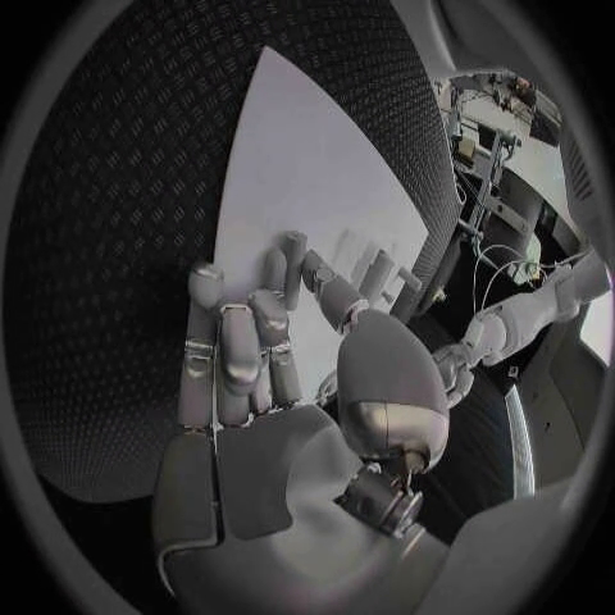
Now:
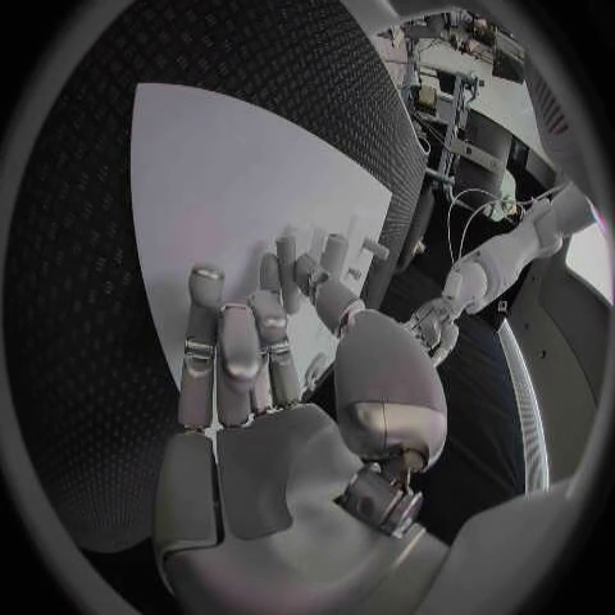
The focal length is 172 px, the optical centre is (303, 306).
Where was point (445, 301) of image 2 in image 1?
[464, 348]
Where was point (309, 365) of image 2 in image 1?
[323, 381]
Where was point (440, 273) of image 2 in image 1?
[458, 327]
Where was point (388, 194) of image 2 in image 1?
[425, 229]
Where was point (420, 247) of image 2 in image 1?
[441, 296]
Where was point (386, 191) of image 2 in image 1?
[423, 225]
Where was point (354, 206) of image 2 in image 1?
[396, 230]
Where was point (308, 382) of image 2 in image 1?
[320, 395]
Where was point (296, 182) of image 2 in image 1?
[358, 187]
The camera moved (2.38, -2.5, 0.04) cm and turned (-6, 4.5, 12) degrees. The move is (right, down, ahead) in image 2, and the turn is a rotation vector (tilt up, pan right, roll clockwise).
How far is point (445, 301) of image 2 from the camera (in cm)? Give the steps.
Same point in image 1: (464, 348)
Lens distortion: too large to triangulate
Depth by eye ≈ 34.3 cm
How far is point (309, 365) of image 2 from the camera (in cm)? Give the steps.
Same point in image 1: (323, 381)
Lens distortion: too large to triangulate
Depth by eye ≈ 33.8 cm
